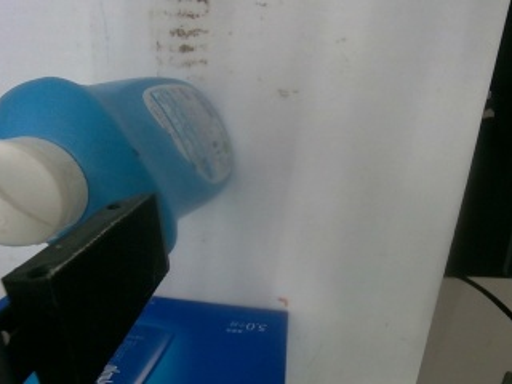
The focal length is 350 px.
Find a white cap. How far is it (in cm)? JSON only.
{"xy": [24, 181], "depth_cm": 9.8}
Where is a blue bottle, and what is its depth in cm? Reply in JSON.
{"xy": [90, 146], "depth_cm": 11.9}
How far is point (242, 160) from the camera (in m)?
0.289
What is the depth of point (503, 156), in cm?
35.2
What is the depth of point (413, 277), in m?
0.318
